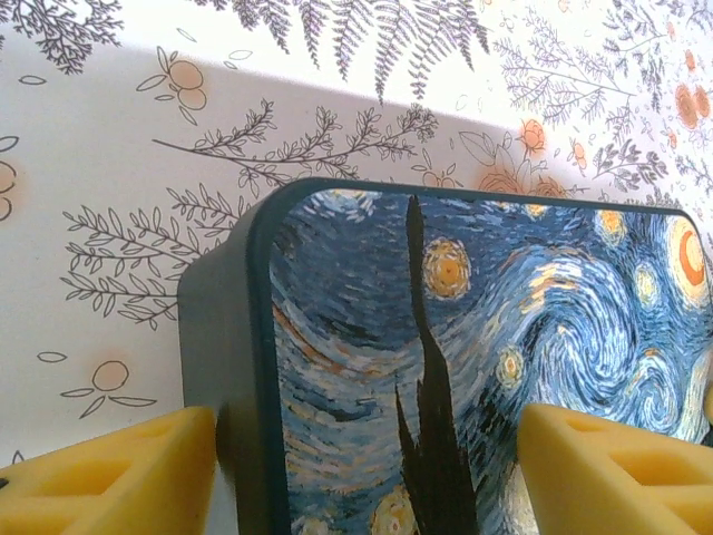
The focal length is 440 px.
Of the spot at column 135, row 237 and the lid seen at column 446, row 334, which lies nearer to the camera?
lid seen at column 446, row 334
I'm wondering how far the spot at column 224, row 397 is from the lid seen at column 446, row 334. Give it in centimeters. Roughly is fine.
4
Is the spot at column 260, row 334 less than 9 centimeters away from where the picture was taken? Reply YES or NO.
YES
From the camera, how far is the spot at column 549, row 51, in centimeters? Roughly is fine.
26
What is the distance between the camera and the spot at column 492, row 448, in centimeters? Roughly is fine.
9
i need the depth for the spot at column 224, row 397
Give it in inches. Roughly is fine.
3
